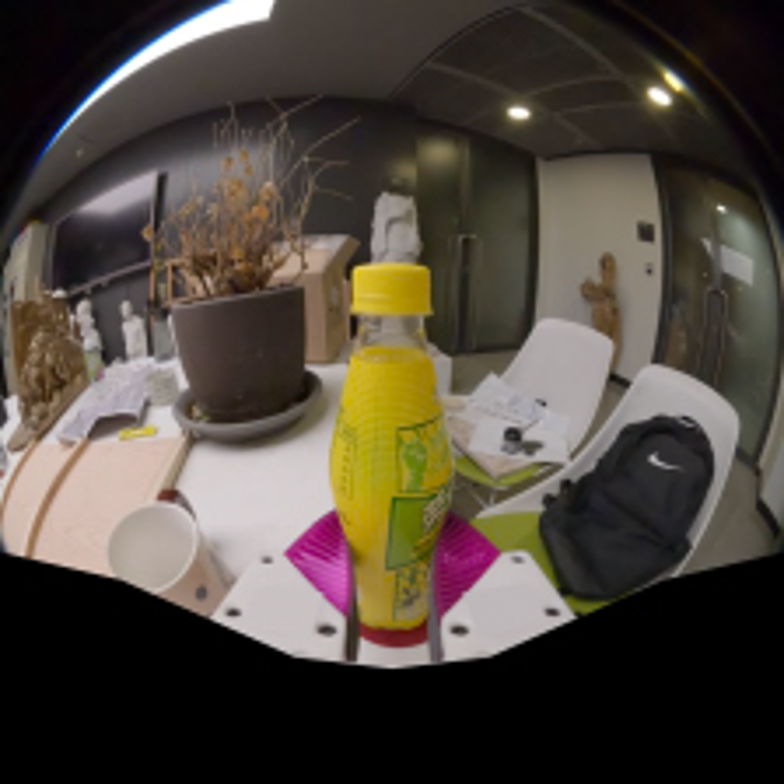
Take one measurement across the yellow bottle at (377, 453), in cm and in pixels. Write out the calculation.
Physical size ≈ 4.3 cm
Edges: (334, 453), (449, 453)
Size in the image = 449 - 334 = 115 px
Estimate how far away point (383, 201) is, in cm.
190.8
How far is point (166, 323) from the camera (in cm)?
77.0
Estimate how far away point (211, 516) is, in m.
0.265
